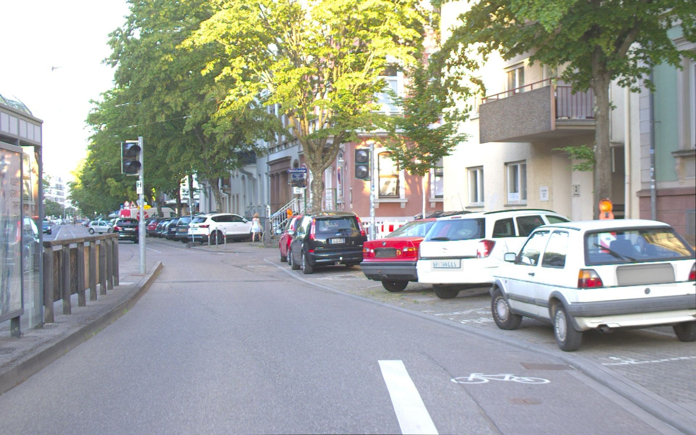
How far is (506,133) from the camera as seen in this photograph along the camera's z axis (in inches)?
1303

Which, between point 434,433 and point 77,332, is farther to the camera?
point 77,332

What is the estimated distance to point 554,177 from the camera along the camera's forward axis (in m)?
33.7

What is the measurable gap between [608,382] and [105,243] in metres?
11.0

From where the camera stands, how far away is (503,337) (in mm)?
15853

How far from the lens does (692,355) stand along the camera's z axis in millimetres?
13306

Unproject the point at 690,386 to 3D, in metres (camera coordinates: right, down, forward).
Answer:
(3.10, 1.55, 11.18)

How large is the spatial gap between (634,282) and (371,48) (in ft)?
108

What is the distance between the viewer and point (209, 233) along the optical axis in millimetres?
64897

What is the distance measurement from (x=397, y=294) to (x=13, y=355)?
38.8 ft

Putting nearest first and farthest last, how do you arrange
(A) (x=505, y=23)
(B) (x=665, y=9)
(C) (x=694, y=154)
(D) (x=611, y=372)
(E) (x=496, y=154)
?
(D) (x=611, y=372)
(B) (x=665, y=9)
(A) (x=505, y=23)
(C) (x=694, y=154)
(E) (x=496, y=154)

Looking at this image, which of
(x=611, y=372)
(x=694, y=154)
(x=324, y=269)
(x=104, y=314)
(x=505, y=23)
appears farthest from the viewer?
(x=324, y=269)

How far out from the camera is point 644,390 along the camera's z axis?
10.8 meters

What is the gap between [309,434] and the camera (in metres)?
8.86

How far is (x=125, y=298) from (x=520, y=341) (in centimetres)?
874

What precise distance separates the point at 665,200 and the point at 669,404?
1772 centimetres

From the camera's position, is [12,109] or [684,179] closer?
[12,109]

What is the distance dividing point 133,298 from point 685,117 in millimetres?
12595

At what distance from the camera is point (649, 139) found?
28.1 metres

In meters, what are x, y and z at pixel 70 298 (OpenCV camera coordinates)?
(-3.77, 1.17, 17.00)

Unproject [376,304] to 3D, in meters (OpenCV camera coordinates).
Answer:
(0.53, 1.59, 21.71)

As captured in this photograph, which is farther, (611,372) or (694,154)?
(694,154)

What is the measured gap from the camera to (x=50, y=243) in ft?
50.3
